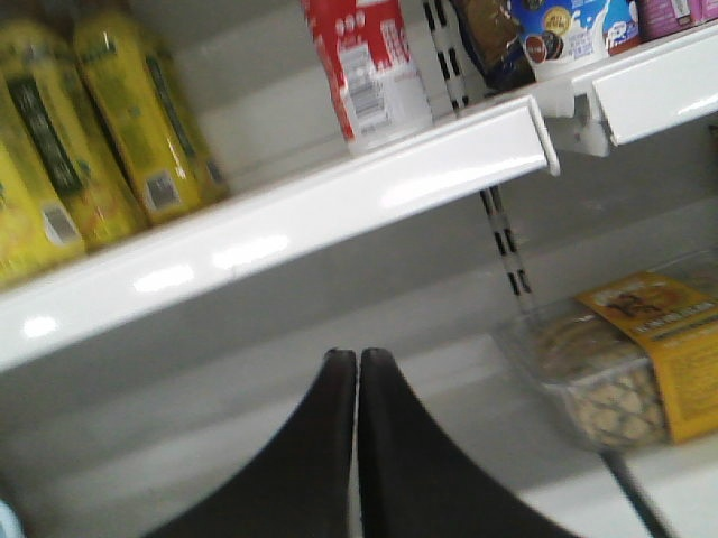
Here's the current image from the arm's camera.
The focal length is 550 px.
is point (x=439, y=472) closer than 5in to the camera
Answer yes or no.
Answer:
yes
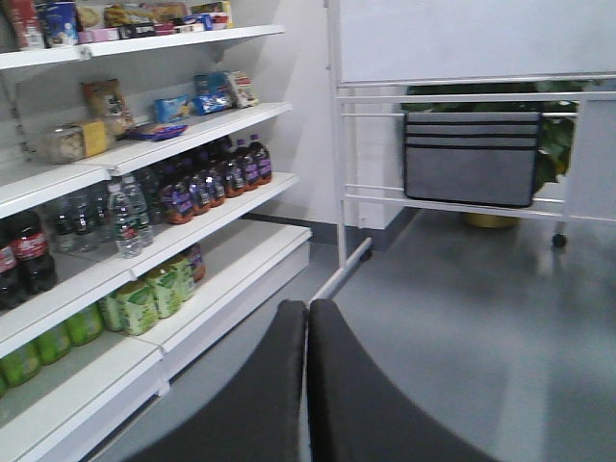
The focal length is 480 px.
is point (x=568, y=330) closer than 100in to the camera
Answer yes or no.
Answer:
yes
